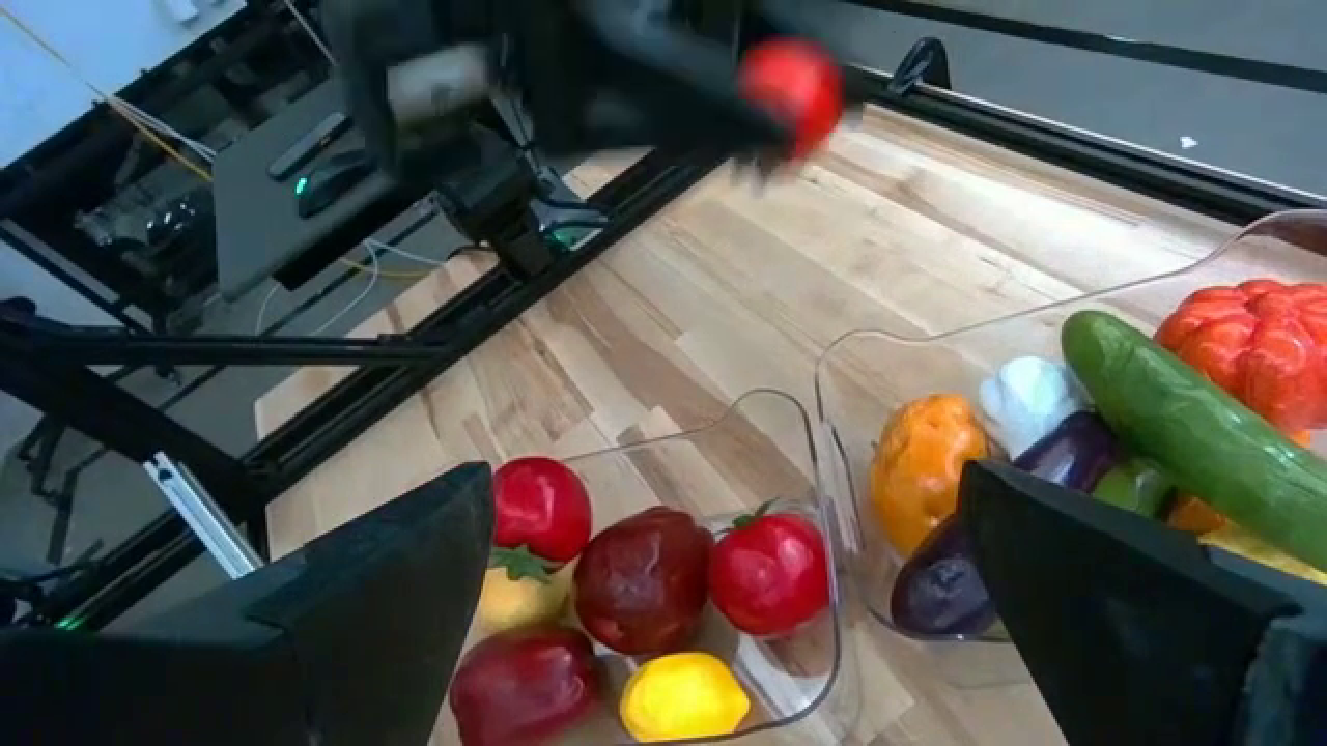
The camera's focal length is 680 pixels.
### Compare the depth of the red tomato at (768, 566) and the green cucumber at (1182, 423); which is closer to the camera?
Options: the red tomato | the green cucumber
the green cucumber

